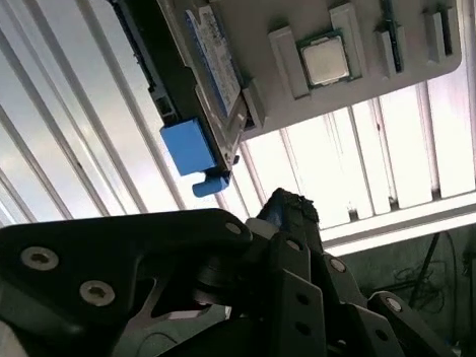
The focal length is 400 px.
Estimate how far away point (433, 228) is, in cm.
40.1
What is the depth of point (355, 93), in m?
0.33
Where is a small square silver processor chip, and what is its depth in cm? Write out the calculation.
Pixel: (325, 60)
Edges: (319, 38), (330, 82)
Size in the image = √((330 - 319)² + (82 - 38)²) = 45 px
Physical size ≈ 3.3 cm
Depth = focal length × physical size / size in the image = 400 × 3.3 / 45 = 29.3 cm
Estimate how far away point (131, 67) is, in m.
0.34
